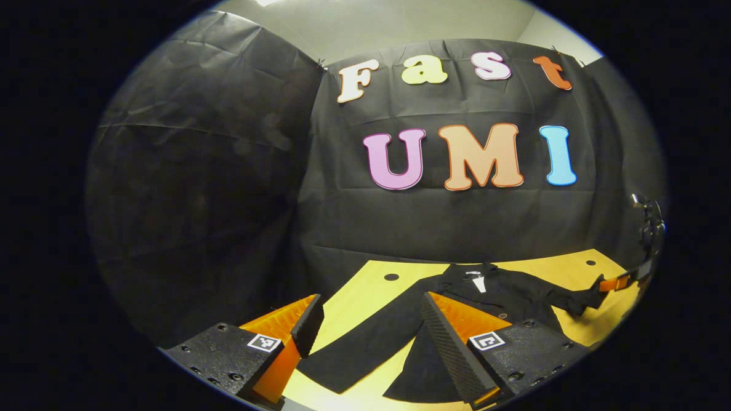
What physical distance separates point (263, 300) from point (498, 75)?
1.544m

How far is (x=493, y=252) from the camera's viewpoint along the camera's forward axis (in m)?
0.649

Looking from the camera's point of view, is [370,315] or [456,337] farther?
[370,315]

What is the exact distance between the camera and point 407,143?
80.0 cm

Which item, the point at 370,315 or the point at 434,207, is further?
the point at 434,207

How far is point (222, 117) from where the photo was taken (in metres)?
0.487

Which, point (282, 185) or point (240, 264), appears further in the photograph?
point (282, 185)

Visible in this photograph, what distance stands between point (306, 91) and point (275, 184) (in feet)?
2.237

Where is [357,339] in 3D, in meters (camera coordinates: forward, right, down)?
(0.322, -0.021, 0.323)

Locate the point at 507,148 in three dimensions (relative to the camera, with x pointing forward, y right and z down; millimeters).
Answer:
(588, 559, -255)

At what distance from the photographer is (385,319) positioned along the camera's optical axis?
382 mm

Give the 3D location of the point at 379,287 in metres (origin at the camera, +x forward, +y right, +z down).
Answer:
(0.549, 0.039, 0.284)

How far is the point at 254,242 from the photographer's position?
0.662 meters

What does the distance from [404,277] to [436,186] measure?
1.368ft

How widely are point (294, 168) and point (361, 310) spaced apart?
80.1 cm

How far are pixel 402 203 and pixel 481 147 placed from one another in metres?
0.428

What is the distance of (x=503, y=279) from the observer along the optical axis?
1.406ft

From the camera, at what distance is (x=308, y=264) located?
1027mm

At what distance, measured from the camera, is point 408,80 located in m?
0.789

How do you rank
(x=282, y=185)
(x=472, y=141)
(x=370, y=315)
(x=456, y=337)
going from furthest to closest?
(x=282, y=185), (x=472, y=141), (x=370, y=315), (x=456, y=337)

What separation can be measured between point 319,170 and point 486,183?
32.78 inches

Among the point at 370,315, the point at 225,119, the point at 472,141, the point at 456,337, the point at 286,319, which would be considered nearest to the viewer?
the point at 456,337

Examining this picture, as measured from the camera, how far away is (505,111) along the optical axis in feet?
1.873
